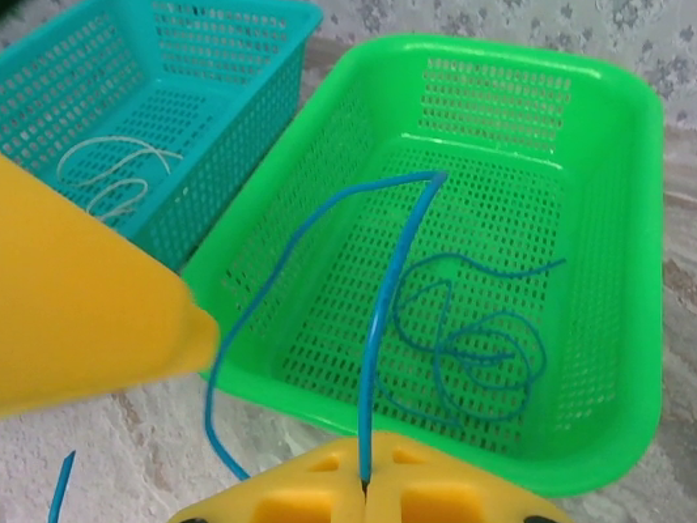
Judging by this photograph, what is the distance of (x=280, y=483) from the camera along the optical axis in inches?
2.87

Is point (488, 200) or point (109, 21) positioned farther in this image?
point (109, 21)

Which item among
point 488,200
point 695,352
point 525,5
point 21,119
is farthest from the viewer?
point 525,5

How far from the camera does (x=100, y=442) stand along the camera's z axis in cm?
34.2

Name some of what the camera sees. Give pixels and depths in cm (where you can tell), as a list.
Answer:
- teal basket (241, 13): 53.4 cm
- blue cable (389, 286)
- green basket (619, 216): 34.8 cm
- whitish cable (127, 157)

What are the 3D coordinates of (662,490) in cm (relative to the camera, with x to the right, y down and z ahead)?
(19.0, 13.9, 30.1)

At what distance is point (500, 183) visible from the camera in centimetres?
47.1

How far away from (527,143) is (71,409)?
0.443 meters

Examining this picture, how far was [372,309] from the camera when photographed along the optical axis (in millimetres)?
391

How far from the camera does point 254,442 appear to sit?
336mm

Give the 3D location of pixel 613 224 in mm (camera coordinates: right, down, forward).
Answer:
(185, -26, 351)

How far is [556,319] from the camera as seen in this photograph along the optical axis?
14.68 inches

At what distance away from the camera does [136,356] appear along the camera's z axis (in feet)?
0.230

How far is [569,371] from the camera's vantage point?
32.7cm

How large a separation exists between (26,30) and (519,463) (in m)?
0.700

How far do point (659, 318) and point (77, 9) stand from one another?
1.935 feet

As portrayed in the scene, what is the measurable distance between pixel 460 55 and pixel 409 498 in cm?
45.6

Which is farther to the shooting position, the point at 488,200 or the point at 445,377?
the point at 488,200
